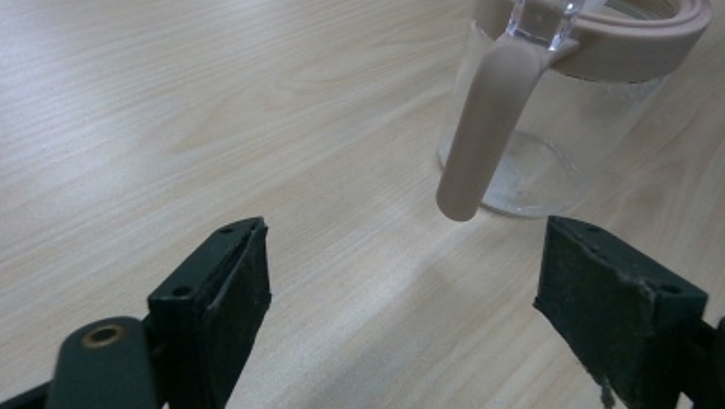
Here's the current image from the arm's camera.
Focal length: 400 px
The jar at [558, 129] vs the spot at pixel [225, 65]: is the first one farther from the camera? (yes/no)
Answer:
no
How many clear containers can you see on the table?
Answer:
There is one clear container on the table.
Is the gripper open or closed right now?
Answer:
The gripper is open, with a wide gap between its two fingers.
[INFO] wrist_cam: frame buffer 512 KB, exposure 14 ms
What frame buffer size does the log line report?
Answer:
512 KB
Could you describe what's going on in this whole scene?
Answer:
A clear container with a beige rim and handle stands on a pale wood-grain surface, partly cut off at the top of the view. Two dark gripper fingers reach in from the lower corners. The rest of the surface in view is bare.
